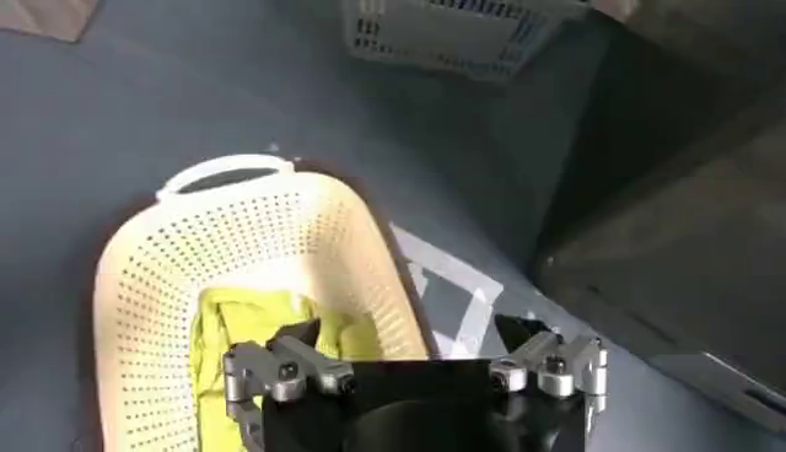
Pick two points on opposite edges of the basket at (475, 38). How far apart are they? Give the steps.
Real size ≈ 39.7 cm
Edge pixels: (345, 40), (549, 40)
Size in pixels = 549 − 345 = 204 px
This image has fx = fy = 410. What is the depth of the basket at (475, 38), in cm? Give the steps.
Depth = focal length × real size ÷ size in pixels = 410 × 39.7 ÷ 204 = 79.8 cm
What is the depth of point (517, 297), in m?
0.684
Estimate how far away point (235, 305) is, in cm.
57.3
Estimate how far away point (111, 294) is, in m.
0.401
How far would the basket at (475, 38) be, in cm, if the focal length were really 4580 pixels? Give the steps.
Depth = focal length × real size ÷ size in pixels = 4580 × 39.7 ÷ 204 = 891.3 cm
